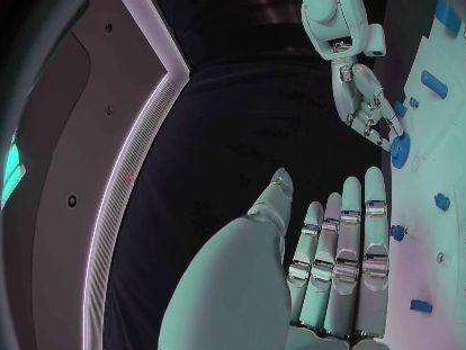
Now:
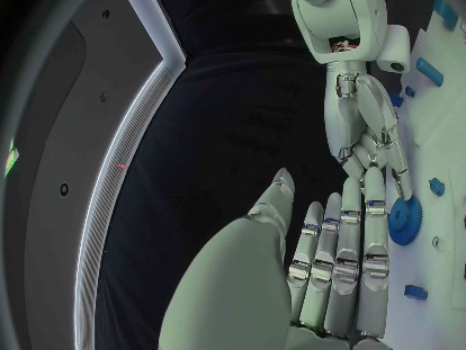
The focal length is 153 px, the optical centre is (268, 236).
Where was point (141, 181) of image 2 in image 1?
[148, 193]
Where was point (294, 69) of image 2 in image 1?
[297, 77]
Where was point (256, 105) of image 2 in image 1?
[260, 115]
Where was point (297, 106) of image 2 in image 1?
[301, 115]
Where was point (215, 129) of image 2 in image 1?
[220, 141]
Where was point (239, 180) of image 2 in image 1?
[245, 191]
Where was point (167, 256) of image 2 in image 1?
[175, 267]
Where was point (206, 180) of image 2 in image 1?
[213, 192]
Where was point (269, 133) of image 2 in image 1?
[274, 143]
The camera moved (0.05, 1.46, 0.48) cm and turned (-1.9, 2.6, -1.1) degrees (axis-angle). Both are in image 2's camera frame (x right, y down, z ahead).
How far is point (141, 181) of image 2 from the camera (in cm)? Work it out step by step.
Same point in image 1: (148, 193)
Lens distortion: too large to triangulate
Estimated depth ≈ 83.5 cm
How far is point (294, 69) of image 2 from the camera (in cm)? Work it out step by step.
Same point in image 1: (297, 77)
Lens distortion: too large to triangulate
Estimated depth ≈ 74.3 cm
